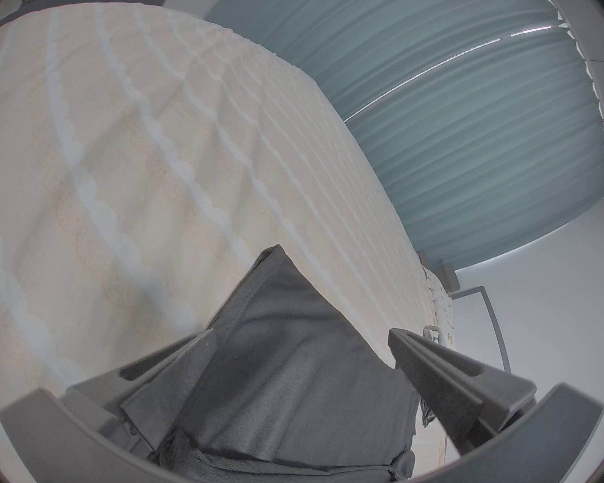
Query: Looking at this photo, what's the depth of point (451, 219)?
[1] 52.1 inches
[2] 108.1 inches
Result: 1
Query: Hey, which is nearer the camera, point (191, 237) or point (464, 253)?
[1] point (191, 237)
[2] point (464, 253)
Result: 1
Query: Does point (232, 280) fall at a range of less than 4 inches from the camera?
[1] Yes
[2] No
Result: 2
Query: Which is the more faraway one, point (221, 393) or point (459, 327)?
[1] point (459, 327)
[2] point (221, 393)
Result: 1
